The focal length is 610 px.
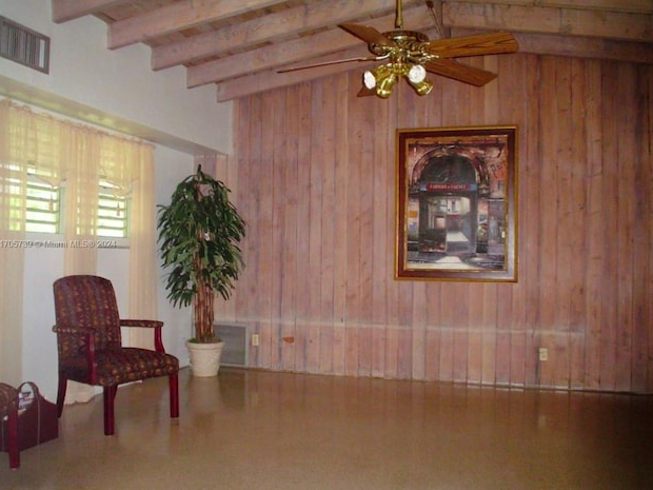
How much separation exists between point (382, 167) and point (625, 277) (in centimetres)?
249

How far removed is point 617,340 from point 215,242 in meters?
3.89

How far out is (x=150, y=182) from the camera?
567 cm

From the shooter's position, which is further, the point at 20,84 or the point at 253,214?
the point at 253,214

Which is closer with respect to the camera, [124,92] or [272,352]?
[124,92]

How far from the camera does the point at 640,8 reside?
4.56 meters

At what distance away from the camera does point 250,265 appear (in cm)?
644

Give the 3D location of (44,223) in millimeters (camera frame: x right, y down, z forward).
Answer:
(-2130, -159, 4567)

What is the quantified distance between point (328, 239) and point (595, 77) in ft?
9.76

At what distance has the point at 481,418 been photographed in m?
4.56

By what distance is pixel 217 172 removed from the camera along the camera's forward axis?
6.59 metres

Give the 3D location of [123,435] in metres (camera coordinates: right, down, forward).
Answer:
(-1.34, 1.26, 4.00)

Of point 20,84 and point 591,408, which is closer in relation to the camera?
point 20,84

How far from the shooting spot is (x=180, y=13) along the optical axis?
14.5ft

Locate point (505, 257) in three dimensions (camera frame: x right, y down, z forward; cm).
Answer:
(170, 12, 577)

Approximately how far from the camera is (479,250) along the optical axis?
583cm

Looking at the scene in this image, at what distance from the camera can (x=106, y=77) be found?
4.62 m

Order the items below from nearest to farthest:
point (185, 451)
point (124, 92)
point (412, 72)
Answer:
point (412, 72)
point (185, 451)
point (124, 92)

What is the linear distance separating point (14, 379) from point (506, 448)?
10.9ft

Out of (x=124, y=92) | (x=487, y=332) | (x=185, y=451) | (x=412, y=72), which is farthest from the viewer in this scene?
(x=487, y=332)

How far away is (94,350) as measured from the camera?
13.1 ft

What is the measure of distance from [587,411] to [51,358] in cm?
426

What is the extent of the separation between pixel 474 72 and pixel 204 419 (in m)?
3.00
